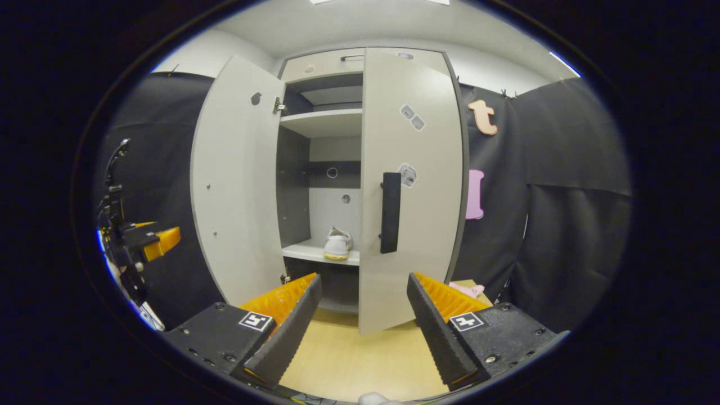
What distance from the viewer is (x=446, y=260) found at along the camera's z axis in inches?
15.83

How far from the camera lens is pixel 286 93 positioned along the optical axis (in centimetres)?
40.9

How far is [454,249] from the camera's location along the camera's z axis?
40.3 cm

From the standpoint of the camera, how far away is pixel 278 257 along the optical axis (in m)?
0.465

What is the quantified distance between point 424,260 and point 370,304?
0.168 m

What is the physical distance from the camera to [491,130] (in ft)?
2.562

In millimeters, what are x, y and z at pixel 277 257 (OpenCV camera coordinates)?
(-246, 166, 459)

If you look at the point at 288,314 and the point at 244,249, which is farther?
the point at 244,249

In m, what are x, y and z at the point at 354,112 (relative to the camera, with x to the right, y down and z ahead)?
(-0.021, -0.274, 0.401)

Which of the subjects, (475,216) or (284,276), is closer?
(284,276)

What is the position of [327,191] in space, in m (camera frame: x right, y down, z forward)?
(-0.142, -0.073, 0.717)

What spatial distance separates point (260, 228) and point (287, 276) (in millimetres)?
225

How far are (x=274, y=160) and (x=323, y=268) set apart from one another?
573 mm

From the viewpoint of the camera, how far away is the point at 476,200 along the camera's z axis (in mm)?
879

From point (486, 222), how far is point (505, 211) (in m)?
0.165

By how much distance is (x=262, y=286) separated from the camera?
37.6 cm

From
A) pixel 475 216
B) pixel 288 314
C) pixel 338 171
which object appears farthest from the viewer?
pixel 475 216

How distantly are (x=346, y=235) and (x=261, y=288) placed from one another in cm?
30.6

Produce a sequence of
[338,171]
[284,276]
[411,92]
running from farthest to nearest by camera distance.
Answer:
[338,171]
[284,276]
[411,92]

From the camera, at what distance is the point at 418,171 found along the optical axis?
337 mm

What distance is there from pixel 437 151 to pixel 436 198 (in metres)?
0.114

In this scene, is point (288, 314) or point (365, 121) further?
point (365, 121)

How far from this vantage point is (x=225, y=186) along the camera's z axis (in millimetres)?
274
